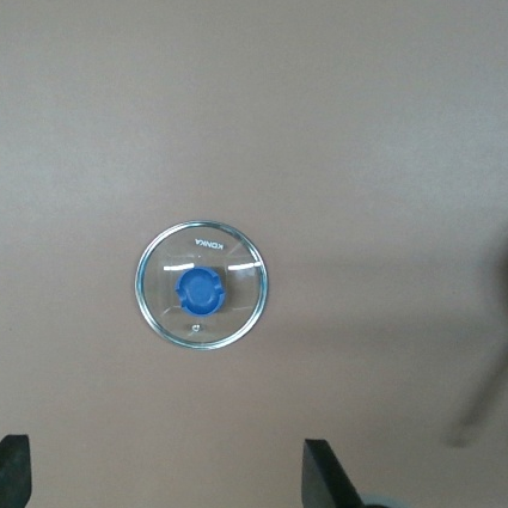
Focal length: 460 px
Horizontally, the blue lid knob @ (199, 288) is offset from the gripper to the right.
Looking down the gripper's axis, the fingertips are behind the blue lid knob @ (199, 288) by 15.9 in.
